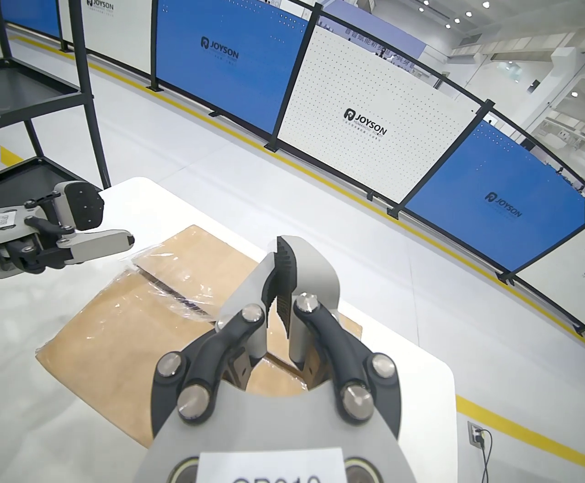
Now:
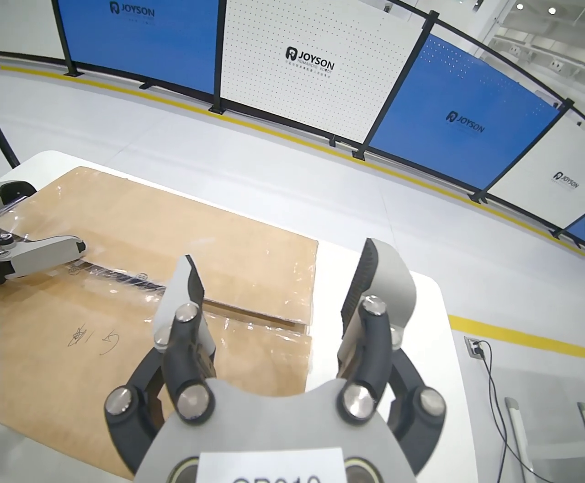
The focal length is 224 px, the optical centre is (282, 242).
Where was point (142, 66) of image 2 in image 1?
[215, 96]
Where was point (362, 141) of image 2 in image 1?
[398, 201]
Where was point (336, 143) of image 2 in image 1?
[373, 198]
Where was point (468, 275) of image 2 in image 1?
[484, 360]
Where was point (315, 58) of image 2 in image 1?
[370, 122]
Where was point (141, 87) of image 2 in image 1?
[210, 114]
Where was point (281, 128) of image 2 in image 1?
[324, 174]
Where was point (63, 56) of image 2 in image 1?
[149, 71]
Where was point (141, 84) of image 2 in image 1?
[211, 111]
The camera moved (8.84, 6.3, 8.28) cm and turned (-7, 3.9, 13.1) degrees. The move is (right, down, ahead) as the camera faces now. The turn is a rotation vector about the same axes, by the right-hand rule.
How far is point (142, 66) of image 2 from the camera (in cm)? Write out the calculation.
In image 1: (215, 96)
Lens distortion: too large to triangulate
Depth ≈ 190.6 cm
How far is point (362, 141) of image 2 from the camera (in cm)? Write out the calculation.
In image 1: (398, 201)
Lens distortion: small
Corrected for the turn = (398, 201) rotated by (7, -3.9, -13.1) degrees = (368, 150)
Disparity in y = 150 - 141 = 9 px, too small to triangulate
Depth ≈ 224.7 cm
